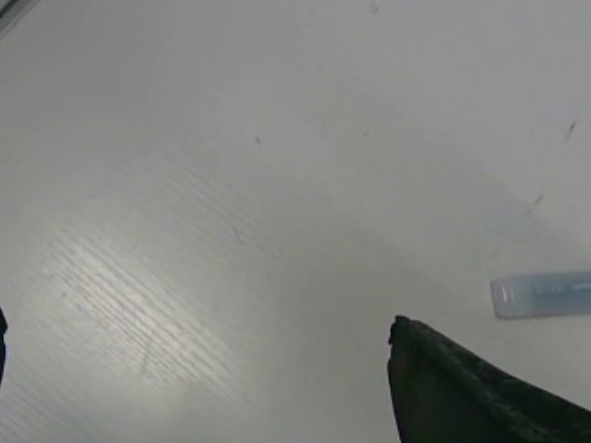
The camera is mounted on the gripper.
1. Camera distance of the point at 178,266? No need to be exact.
15in from the camera.
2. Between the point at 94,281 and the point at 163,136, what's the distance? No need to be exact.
Somewhere around 4in.
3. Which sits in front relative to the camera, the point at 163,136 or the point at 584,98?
That would be the point at 163,136.
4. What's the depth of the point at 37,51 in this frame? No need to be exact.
Looks like 15in.
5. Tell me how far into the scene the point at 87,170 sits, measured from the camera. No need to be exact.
Its depth is about 15in.
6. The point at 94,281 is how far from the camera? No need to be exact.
It's roughly 15in from the lens.
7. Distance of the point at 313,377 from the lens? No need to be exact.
Depth: 15in.
